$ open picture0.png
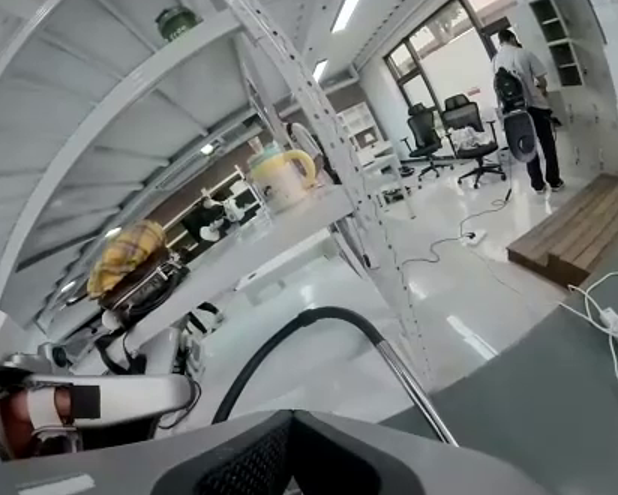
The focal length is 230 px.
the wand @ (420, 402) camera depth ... 0.390 m
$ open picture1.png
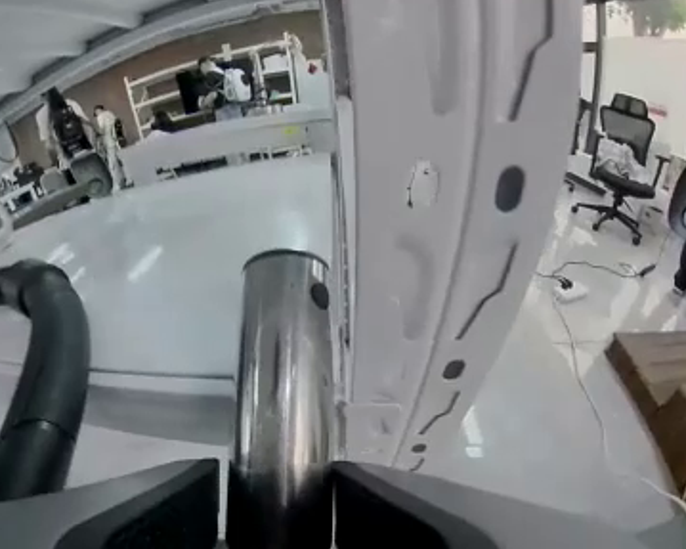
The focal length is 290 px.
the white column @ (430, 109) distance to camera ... 0.056 m
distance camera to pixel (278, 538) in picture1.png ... 0.068 m
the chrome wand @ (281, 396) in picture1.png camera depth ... 0.087 m
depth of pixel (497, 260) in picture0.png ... 1.414 m
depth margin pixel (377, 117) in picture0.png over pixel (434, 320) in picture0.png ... 4.141 m
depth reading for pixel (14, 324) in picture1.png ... 0.155 m
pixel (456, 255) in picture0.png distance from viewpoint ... 1.708 m
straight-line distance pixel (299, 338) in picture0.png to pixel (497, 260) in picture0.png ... 1.596 m
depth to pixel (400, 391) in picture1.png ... 0.102 m
